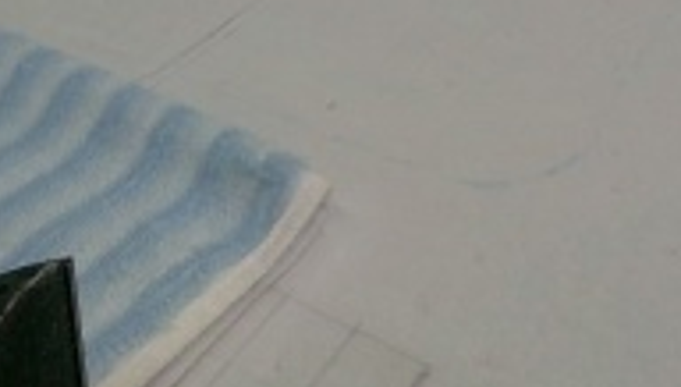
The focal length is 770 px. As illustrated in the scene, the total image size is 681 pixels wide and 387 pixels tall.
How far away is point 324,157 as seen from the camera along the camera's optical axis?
0.229m

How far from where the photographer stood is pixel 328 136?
0.774 feet

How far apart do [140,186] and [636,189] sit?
0.458ft

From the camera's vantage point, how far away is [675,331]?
0.182 meters

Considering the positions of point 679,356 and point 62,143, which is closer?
point 679,356

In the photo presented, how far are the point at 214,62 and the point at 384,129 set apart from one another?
0.222 ft

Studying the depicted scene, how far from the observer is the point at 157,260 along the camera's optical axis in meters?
0.198

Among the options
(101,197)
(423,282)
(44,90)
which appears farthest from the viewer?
(44,90)

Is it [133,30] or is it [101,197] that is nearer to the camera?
[101,197]

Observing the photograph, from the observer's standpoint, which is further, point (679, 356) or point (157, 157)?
point (157, 157)

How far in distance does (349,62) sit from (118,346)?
13.1cm

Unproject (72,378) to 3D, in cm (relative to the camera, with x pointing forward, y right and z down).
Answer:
(9.7, -3.5, 2.4)

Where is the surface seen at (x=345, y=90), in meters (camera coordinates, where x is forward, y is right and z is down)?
(0.253, 0.001, -0.033)

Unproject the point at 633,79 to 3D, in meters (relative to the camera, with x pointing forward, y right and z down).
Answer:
(0.258, 0.095, -0.036)

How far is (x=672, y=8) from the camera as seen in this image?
29.0 centimetres

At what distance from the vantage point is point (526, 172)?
0.224m

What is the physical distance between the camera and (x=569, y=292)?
0.191 m

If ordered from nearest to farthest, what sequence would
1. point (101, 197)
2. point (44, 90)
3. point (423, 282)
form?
1. point (423, 282)
2. point (101, 197)
3. point (44, 90)

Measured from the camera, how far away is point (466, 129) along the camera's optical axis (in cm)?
23.9

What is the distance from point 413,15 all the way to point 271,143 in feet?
0.283

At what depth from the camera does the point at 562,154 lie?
0.754ft

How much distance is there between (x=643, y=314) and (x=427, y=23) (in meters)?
0.140

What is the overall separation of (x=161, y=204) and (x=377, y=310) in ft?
0.228
